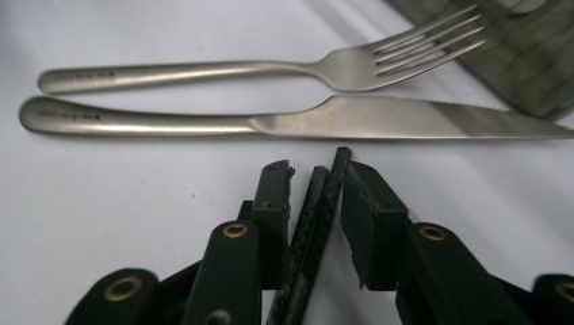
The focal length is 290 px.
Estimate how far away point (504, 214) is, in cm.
11.0
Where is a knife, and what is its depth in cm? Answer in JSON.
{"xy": [303, 122], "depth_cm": 12.3}
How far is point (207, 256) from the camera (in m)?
0.060
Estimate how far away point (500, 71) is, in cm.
11.7
